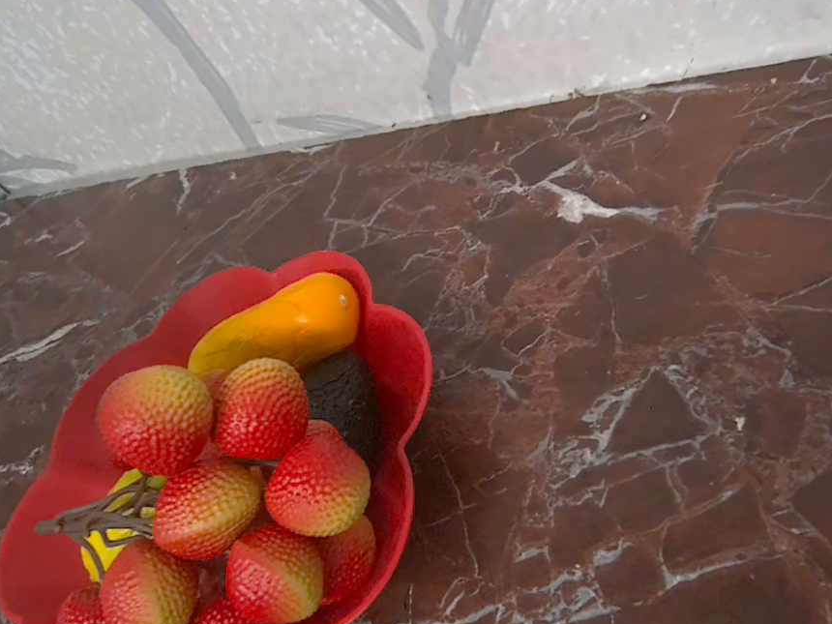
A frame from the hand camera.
In the actual world, the strawberry @ 154,405 is how far from the red fruit bowl @ 37,563?
The Euclidean distance from the strawberry @ 154,405 to the red fruit bowl @ 37,563 measures 17.9 cm.
Let's figure out how wide the strawberry @ 154,405 is.
From the image, the width of the strawberry @ 154,405 is estimated at 4.3 cm.
Which of the strawberry @ 154,405 and the red fruit bowl @ 37,563 is at the front, depth-wise?
Of the two, the strawberry @ 154,405 and the red fruit bowl @ 37,563, the one nearest the camera is the strawberry.
